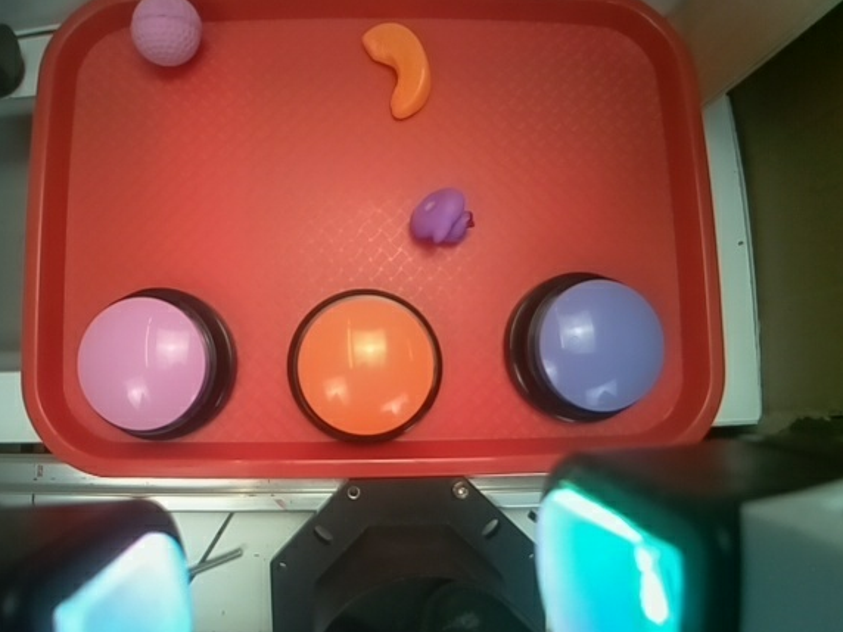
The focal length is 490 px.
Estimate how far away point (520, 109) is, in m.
0.300
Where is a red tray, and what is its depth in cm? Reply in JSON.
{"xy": [217, 173], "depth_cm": 29.5}
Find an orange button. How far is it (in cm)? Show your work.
Position in the image: (363, 364)
Edge pixels: (289, 366), (441, 366)
Apparent size = 441 - 289 = 152 px
True size ≈ 8.1 cm
Depth = focal length · true size / apparent size = 490 · 8.1 / 152 = 26.1 cm
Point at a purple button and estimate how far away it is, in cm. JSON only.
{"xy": [596, 345], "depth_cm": 25.4}
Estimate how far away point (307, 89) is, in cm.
29.8
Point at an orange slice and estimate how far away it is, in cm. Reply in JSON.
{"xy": [400, 68], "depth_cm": 28.8}
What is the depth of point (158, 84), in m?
0.298
